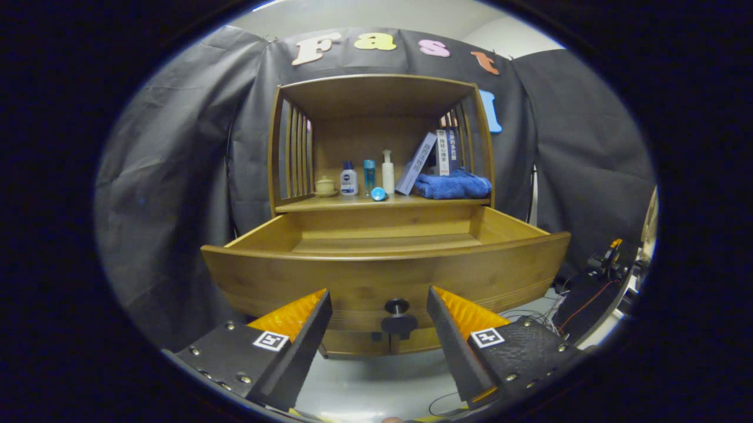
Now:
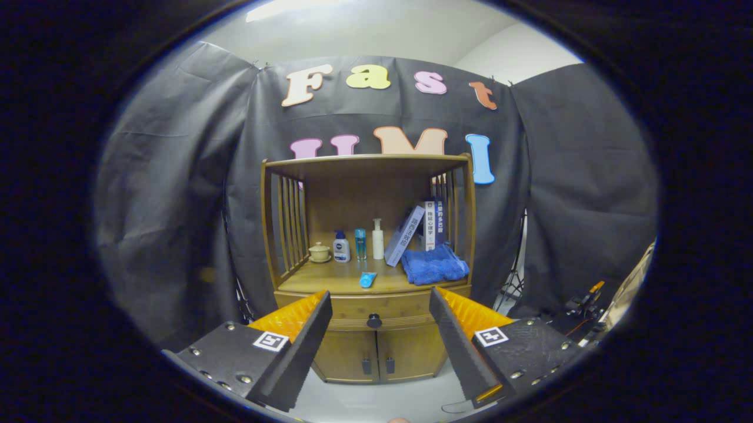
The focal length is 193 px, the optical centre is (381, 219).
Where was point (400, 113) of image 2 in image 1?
[407, 67]
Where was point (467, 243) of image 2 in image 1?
[485, 158]
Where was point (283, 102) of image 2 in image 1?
[293, 62]
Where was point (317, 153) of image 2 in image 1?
hidden
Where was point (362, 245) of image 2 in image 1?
[371, 177]
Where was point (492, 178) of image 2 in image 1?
[500, 129]
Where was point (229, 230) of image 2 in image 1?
[231, 174]
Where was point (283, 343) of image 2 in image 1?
on the gripper
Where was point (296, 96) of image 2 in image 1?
[306, 56]
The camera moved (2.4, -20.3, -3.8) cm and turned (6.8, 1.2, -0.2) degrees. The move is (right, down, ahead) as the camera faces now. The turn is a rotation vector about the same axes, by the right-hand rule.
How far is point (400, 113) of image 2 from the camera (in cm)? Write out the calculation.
Match in image 1: (407, 67)
Lens distortion: too large to triangulate
Estimated depth ≈ 83.2 cm
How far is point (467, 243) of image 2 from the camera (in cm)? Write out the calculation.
Match in image 1: (485, 158)
Lens distortion: too large to triangulate
Estimated depth ≈ 48.5 cm
